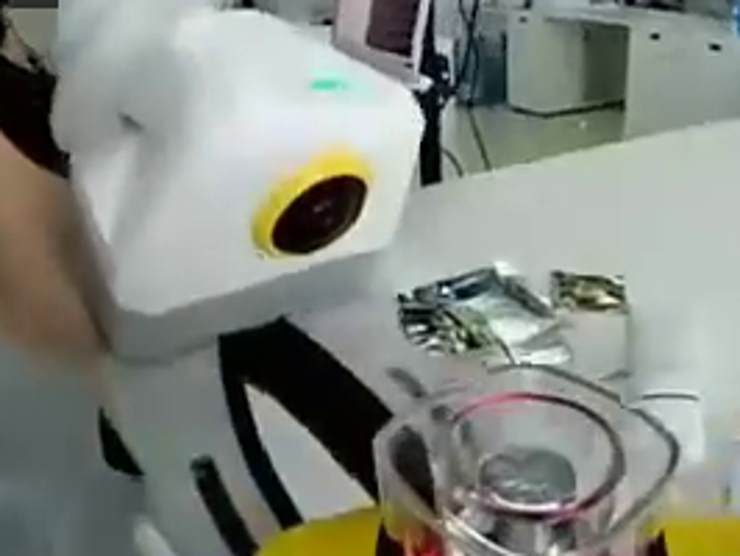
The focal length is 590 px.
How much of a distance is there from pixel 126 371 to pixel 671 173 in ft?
2.470

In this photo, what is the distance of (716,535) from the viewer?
0.266 ft

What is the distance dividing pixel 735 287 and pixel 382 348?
16.66 inches

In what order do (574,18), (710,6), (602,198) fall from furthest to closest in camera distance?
(710,6), (574,18), (602,198)

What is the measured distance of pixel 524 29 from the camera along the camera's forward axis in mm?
3605

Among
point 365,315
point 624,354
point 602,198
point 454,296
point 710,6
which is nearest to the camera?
point 365,315

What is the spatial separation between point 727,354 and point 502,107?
4.023 metres

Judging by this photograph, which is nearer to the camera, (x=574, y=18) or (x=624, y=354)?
(x=624, y=354)

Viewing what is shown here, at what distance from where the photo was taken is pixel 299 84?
0.355 feet

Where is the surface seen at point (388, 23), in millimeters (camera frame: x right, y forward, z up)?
(11, 727, 334)

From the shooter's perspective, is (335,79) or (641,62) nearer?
(335,79)

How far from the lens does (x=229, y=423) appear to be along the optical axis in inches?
5.09

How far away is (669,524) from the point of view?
3.41 inches

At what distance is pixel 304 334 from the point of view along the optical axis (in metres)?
0.154

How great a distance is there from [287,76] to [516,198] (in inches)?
23.59

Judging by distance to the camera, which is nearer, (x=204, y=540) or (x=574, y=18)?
(x=204, y=540)

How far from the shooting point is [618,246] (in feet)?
1.768

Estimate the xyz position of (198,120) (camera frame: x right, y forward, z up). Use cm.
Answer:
(-3.1, 9.9, 2.7)

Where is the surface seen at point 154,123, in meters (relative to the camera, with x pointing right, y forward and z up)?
(-0.042, 0.104, 0.028)

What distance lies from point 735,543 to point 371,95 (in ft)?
0.356

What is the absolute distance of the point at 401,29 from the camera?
2.271 ft

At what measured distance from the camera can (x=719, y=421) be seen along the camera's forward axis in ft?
1.031

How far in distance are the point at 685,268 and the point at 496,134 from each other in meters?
3.207
